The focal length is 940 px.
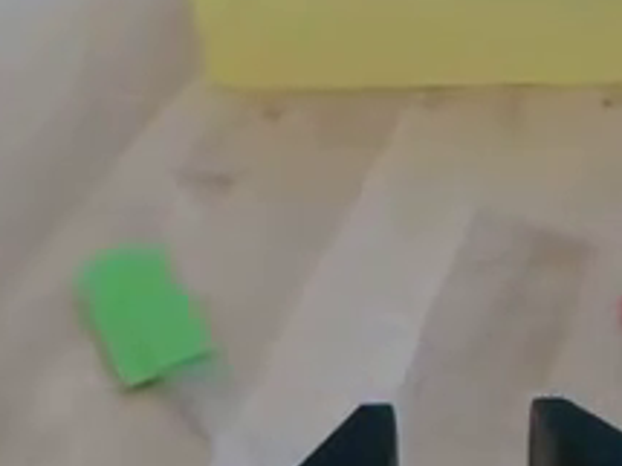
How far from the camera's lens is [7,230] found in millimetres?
358

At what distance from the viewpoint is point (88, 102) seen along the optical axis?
0.411 meters

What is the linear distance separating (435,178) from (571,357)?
10.0 centimetres

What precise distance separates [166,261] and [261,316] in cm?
4.3

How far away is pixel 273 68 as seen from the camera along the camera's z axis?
41.3 centimetres

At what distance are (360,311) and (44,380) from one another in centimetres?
11.0

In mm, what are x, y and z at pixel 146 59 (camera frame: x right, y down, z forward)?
(-74, -78, 434)

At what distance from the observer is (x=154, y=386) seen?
0.311 m

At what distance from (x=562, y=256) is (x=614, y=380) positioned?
6.0 centimetres

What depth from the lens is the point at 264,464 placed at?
0.293 meters

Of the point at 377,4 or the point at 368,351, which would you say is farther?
the point at 377,4

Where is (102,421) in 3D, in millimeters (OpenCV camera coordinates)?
(-66, 60, 302)

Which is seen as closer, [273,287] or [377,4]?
[273,287]

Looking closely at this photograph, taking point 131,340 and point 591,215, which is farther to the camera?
point 591,215

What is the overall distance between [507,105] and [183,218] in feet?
0.523

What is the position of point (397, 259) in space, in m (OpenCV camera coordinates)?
(0.033, 0.010, 0.357)

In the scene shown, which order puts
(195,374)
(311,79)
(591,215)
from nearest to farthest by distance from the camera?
(195,374), (591,215), (311,79)

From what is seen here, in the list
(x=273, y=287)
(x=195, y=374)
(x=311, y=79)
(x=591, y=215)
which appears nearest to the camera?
(x=195, y=374)

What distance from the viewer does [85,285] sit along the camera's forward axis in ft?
1.097

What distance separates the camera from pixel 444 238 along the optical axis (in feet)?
1.199

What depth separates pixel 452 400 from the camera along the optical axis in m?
0.313

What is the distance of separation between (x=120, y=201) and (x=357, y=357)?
0.116 meters

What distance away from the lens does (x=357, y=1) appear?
1.280 feet
